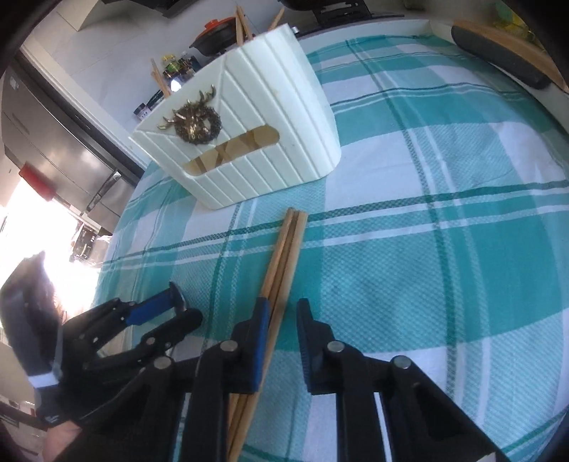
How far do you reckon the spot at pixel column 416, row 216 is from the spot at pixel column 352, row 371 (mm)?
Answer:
108 millimeters or so.
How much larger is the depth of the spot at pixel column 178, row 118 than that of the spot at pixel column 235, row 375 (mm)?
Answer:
57 millimeters, approximately.
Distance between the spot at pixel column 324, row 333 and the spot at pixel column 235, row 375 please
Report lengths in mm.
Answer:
Estimated: 43 millimeters.
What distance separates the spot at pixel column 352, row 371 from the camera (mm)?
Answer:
The camera is 64 millimeters from the spot at pixel column 352, row 371.
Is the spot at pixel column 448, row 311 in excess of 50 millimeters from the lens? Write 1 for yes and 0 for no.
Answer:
1
